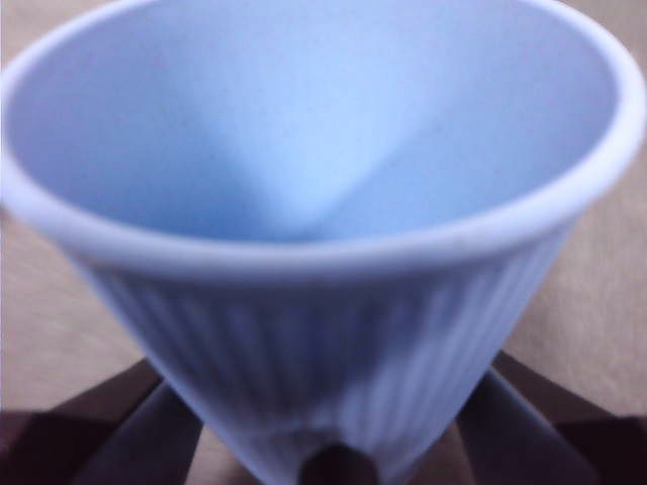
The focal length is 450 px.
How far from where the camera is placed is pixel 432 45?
9.4 cm

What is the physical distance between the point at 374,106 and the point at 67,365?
0.519 feet

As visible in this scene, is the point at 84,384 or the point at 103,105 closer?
the point at 103,105

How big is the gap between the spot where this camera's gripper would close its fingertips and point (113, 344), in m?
0.10

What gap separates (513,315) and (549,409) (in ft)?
0.10

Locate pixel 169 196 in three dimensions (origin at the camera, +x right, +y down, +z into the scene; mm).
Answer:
(-35, -10, 98)

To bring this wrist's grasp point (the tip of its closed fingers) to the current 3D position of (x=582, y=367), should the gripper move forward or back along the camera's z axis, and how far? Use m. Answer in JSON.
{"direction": "forward", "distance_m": 0.046}

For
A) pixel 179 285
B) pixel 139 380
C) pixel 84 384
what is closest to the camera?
pixel 179 285

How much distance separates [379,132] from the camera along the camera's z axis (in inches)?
4.24

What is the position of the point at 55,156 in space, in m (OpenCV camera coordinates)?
(-0.043, -0.013, 0.071)

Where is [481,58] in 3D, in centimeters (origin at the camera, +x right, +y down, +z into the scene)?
(2.9, -3.5, 8.8)

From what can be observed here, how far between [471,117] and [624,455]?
6.4cm

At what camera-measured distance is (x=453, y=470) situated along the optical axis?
14.9cm

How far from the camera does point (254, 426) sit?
0.07 meters

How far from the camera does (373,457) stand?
8.2 cm

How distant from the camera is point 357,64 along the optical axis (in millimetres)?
102

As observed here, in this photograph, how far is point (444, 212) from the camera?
0.10 m

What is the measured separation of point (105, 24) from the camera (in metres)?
0.08

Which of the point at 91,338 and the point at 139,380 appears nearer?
the point at 139,380

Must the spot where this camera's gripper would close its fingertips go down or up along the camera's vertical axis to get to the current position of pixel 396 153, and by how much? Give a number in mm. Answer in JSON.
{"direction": "up", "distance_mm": 47}

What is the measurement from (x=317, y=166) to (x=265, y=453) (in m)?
0.07

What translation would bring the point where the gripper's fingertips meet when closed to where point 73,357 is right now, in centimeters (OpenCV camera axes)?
(-10.3, 2.1, 4.9)

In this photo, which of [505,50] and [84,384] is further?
[84,384]

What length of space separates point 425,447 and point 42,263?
205mm

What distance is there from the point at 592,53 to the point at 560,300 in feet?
0.52

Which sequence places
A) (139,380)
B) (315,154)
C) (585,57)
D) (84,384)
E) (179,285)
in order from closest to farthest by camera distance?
1. (179,285)
2. (585,57)
3. (139,380)
4. (315,154)
5. (84,384)

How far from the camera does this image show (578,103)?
0.227ft
